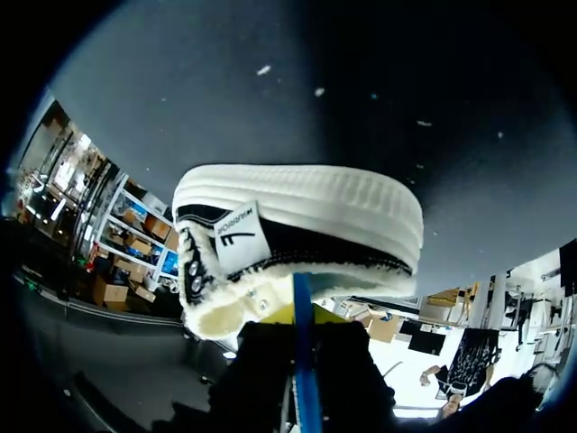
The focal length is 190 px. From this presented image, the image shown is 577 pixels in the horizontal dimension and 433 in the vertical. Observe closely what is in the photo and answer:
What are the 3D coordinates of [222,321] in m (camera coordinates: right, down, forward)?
(-0.069, 0.079, 0.142)

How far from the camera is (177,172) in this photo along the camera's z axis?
0.174 m

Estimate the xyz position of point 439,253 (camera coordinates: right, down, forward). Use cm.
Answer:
(11.9, 2.0, 13.0)

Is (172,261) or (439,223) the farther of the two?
(172,261)

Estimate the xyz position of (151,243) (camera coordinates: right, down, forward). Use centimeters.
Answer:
(-217.2, 17.7, 212.9)

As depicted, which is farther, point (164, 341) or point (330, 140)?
point (164, 341)

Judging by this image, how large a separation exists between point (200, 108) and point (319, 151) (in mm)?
70

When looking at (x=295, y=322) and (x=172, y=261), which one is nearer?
(x=295, y=322)

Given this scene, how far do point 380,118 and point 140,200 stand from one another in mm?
2770

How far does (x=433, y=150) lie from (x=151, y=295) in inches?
130.78

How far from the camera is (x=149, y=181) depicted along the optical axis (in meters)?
0.266

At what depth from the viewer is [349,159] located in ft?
0.274

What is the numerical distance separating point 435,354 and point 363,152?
3153 mm

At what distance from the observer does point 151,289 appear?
211.4 cm

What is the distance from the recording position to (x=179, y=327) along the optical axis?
3386 mm

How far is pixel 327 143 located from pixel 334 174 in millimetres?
17

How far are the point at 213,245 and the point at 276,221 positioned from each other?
2.12 inches

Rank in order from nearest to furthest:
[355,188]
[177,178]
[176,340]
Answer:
1. [355,188]
2. [177,178]
3. [176,340]

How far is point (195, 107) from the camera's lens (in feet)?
0.248

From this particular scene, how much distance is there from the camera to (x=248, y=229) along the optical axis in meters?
0.102

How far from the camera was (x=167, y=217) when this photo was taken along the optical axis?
2.279 m

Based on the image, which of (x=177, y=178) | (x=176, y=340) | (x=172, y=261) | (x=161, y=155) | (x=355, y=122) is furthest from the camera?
(x=176, y=340)

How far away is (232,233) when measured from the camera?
10.6 cm
